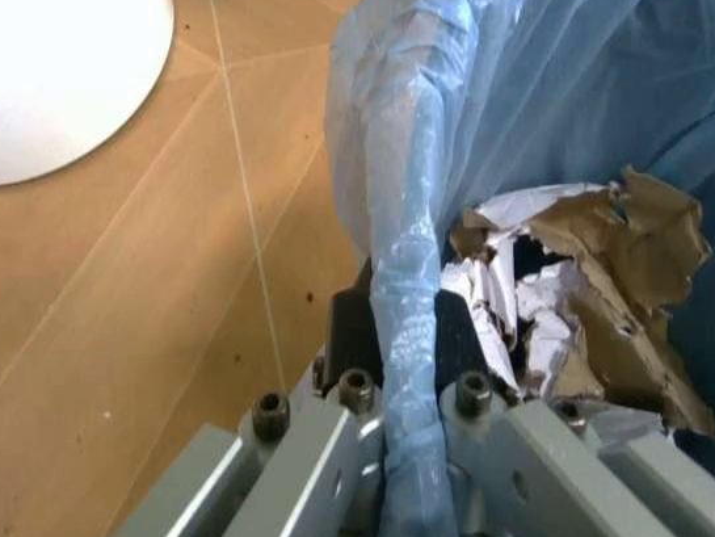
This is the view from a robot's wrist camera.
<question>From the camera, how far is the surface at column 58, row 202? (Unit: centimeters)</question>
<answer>approx. 43.2cm</answer>
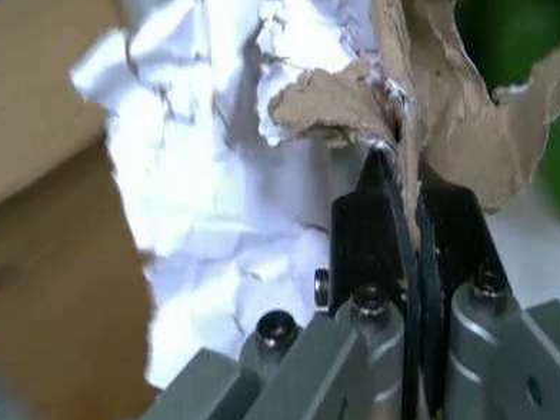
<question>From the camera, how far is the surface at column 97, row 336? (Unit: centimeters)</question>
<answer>approx. 79.6cm</answer>
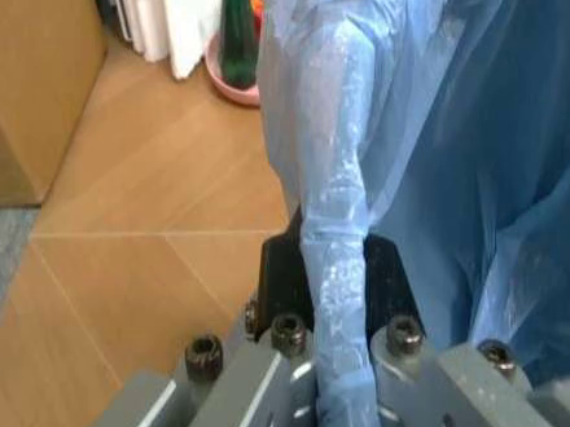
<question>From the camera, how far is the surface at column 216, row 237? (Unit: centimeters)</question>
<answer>approx. 61.0cm</answer>
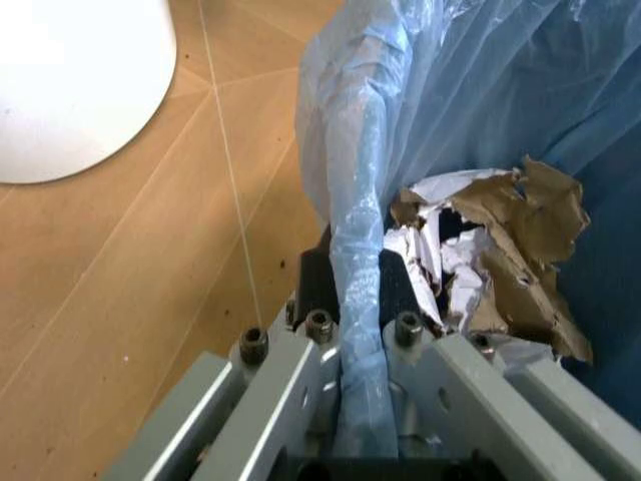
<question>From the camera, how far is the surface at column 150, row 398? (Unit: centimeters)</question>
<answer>approx. 36.1cm</answer>
